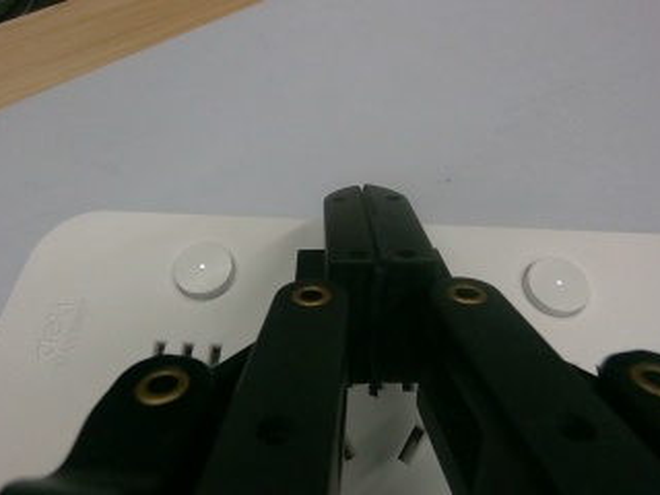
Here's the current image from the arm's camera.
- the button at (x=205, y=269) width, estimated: 1.4 cm.
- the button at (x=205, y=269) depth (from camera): 10.8 cm.
